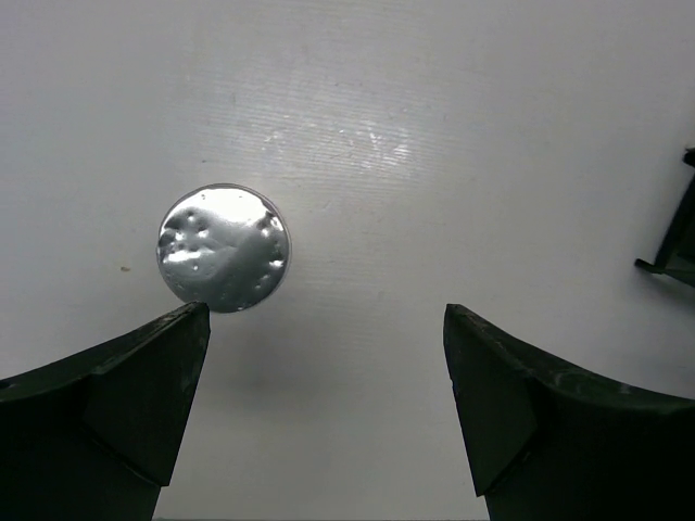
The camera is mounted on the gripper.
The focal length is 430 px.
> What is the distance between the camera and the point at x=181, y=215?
18.3 cm.
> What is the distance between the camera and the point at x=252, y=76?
31.9 cm.
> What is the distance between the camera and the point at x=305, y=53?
32.2 cm.
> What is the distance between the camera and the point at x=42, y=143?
30.6 cm.
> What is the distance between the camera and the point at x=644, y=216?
37.5 cm.
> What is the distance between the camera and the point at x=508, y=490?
9.2 cm.
